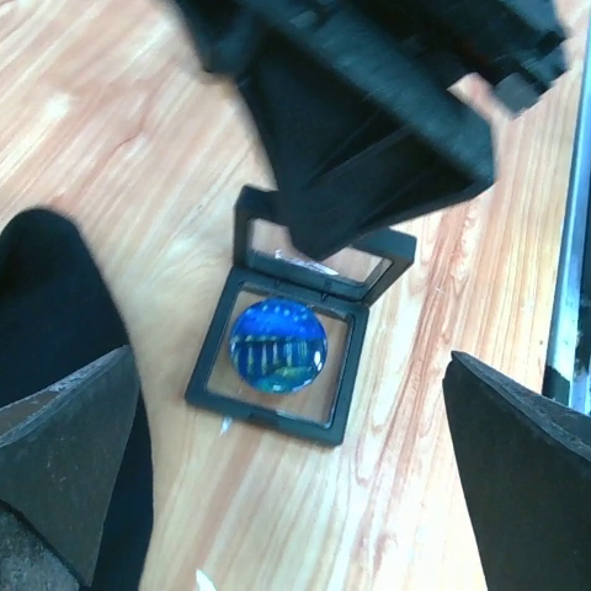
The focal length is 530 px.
**For alignment with the open black case at (211,392), is a rightward move of the end effector required?**
no

